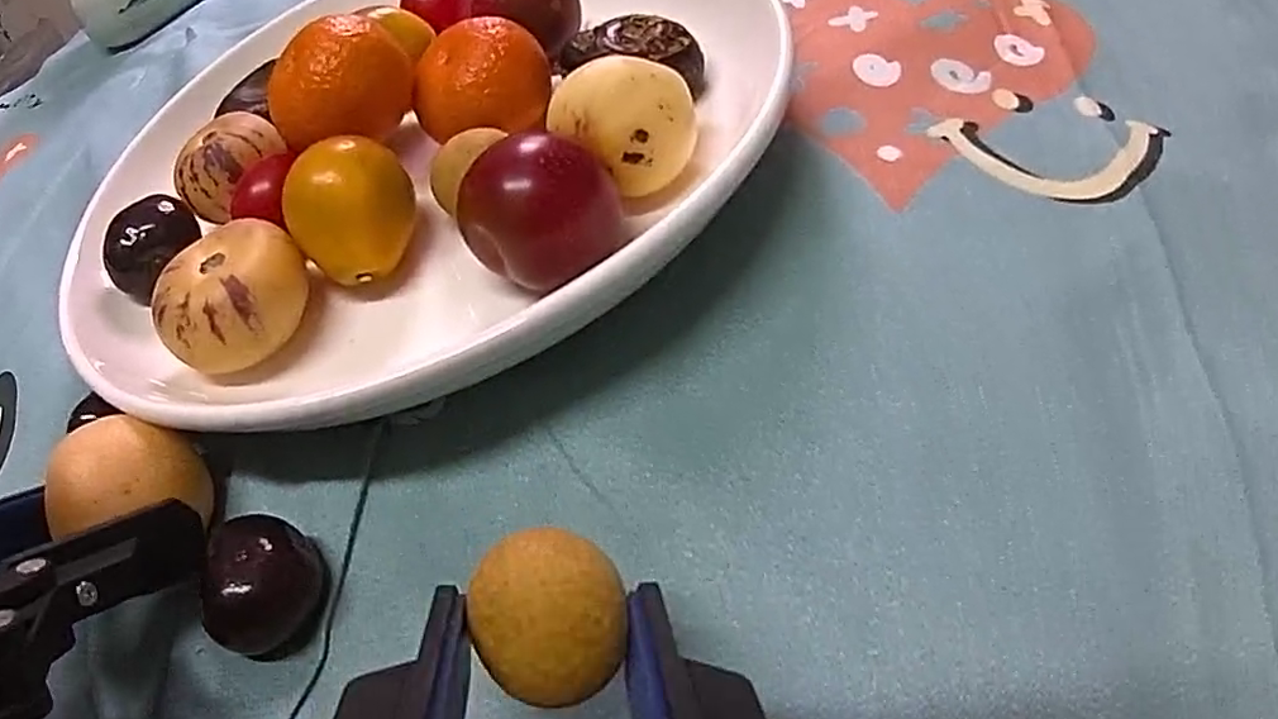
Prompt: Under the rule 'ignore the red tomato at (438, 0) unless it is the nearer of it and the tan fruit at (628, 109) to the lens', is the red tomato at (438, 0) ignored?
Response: yes

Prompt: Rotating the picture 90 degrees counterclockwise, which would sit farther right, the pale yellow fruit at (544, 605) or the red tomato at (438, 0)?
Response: the pale yellow fruit

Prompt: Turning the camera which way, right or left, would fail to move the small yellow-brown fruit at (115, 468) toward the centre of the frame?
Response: right

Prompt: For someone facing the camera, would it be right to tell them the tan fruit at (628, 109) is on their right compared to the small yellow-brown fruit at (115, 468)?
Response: no

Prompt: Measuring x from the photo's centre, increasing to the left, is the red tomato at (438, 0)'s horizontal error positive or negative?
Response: positive

